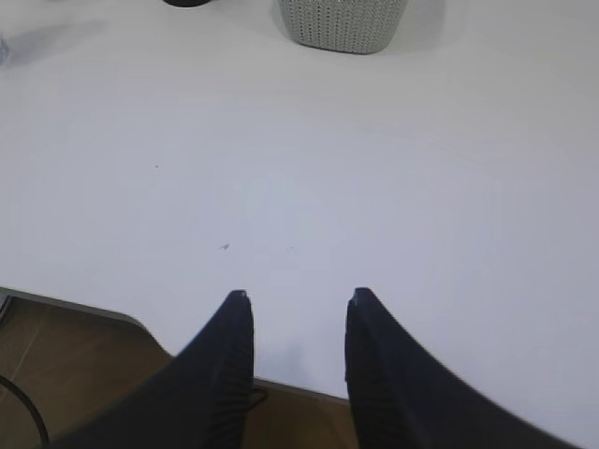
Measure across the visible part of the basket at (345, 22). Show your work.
Physical span ≈ 12.9 cm
Edge pixels: (284, 27), (397, 27)
Apparent span = 397 - 284 = 113 px
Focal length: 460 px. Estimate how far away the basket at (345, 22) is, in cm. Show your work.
Distance = focal length * physical span / apparent span = 460 * 12.9 / 113 = 52.5 cm
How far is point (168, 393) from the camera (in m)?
0.074
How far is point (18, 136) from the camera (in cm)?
45.9
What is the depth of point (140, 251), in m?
0.383
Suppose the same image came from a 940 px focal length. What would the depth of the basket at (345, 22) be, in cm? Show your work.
Distance = focal length * physical span / apparent span = 940 * 12.9 / 113 = 107.3 cm
